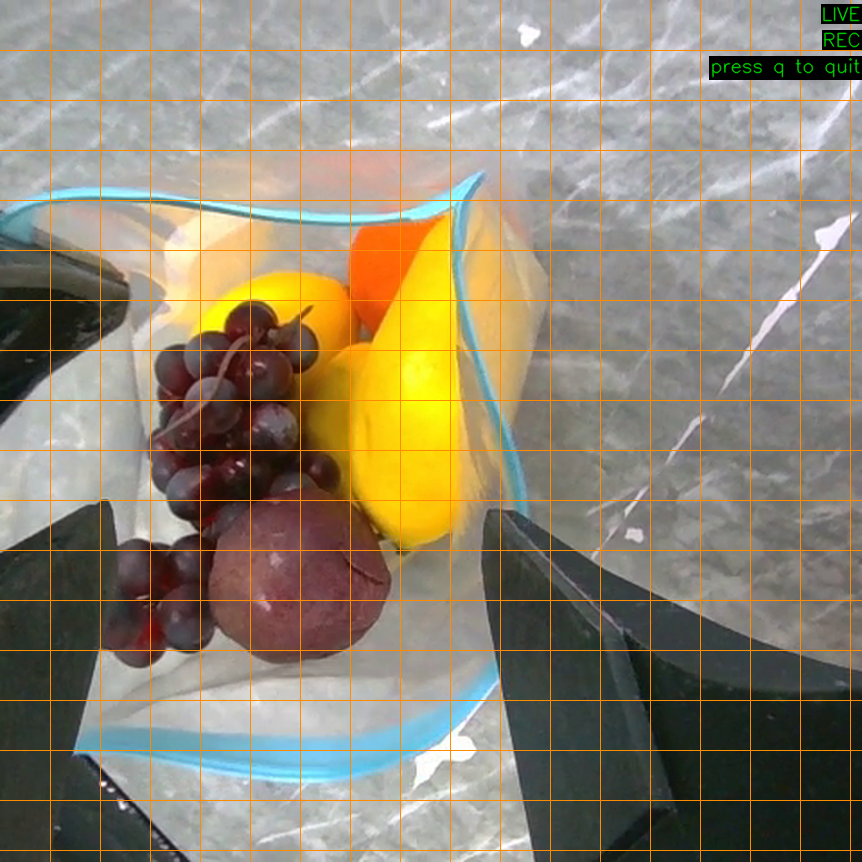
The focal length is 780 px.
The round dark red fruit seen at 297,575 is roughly 5.9 centimeters across.
